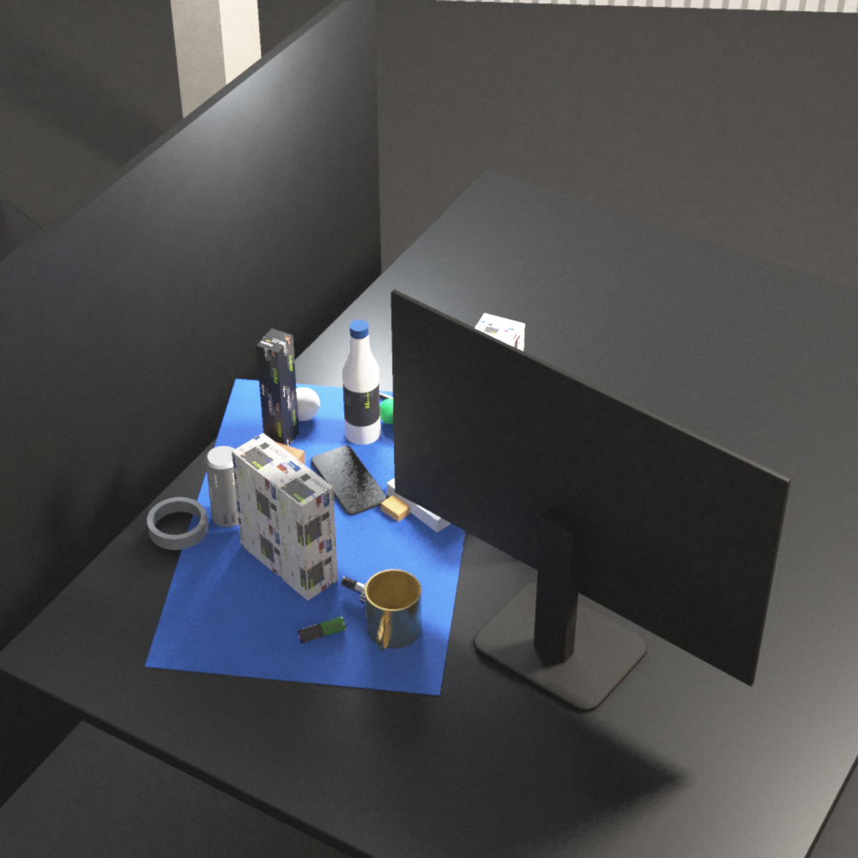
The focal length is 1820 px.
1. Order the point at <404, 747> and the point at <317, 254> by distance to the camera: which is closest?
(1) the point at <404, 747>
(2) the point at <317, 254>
(1) the point at <404, 747>
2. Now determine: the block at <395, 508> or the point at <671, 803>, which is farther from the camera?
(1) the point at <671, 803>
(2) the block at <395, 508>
(2) the block at <395, 508>
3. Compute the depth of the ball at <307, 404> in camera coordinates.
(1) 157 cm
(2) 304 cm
(2) 304 cm
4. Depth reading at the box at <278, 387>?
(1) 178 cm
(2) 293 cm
(2) 293 cm
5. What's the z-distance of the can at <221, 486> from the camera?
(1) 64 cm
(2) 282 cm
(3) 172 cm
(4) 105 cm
(2) 282 cm
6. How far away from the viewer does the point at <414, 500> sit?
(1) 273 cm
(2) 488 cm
(1) 273 cm
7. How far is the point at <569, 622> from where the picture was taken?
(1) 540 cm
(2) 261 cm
(2) 261 cm
